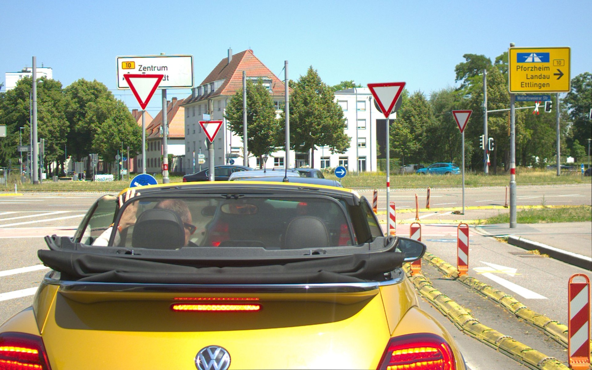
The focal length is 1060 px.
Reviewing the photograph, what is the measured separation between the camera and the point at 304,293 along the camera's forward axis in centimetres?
365

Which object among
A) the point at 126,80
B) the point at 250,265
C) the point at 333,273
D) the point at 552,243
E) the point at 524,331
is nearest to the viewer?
the point at 333,273

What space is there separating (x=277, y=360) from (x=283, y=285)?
1.38 feet

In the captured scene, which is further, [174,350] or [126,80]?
[126,80]

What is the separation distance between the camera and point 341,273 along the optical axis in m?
3.73

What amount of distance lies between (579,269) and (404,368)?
44.1 ft

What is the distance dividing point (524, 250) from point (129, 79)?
1054cm

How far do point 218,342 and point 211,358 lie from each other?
7cm

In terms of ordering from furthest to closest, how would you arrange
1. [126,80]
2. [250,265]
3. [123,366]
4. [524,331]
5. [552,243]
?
1. [126,80]
2. [552,243]
3. [524,331]
4. [250,265]
5. [123,366]

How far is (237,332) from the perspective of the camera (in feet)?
11.2

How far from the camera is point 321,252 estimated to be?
15.3 ft

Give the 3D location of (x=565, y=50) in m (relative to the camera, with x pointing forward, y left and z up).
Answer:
(25.55, -6.57, 3.15)

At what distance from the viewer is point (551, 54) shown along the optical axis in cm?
2558

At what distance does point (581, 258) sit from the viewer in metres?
17.2

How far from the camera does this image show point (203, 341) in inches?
134

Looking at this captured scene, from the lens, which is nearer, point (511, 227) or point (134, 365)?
point (134, 365)

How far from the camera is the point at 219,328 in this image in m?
3.47

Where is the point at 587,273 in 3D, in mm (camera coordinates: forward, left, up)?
(15753, -4375, -1359)

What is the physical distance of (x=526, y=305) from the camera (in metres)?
11.3

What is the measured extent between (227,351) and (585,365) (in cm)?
471

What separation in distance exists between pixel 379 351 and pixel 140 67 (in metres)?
22.5

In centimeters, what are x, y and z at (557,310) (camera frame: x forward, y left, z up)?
(1159, -289, -141)
